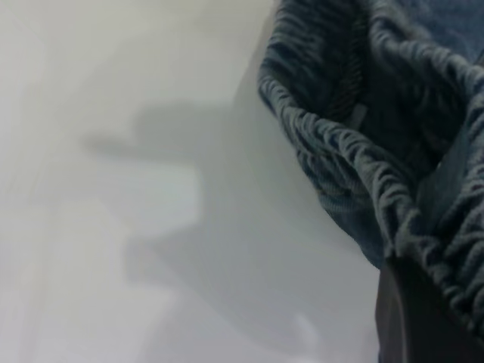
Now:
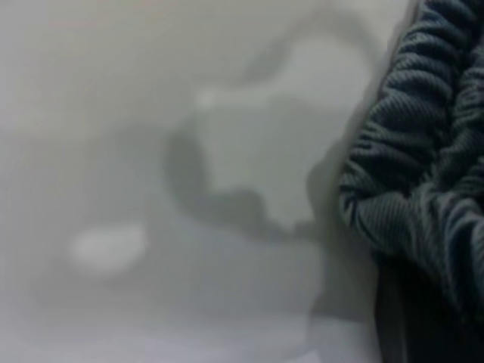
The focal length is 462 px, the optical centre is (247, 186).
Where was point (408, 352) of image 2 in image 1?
on the gripper
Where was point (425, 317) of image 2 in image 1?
on the gripper
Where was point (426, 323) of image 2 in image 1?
on the gripper
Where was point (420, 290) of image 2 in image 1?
on the gripper
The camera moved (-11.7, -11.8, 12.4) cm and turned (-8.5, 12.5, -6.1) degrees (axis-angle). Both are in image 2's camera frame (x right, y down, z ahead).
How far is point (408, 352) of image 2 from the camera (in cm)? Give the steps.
Same point in image 1: it moves with the camera, so can't triangulate
Estimated depth: about 8.5 cm
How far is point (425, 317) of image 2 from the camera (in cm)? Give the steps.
Same point in image 1: it moves with the camera, so can't triangulate
Estimated depth: about 9.7 cm
